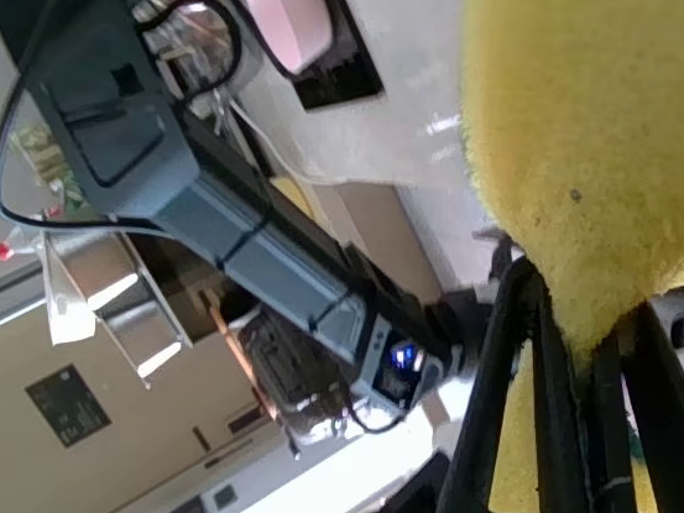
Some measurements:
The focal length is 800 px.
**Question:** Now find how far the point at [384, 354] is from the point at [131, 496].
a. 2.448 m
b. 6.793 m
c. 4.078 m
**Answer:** c

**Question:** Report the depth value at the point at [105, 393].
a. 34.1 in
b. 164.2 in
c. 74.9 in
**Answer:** b

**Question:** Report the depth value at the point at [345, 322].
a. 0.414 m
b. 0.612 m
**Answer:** b

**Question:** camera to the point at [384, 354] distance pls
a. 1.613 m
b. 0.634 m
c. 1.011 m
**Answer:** b

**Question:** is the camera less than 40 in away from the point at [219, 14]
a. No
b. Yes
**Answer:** a

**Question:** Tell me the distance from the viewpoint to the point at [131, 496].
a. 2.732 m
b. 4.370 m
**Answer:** b

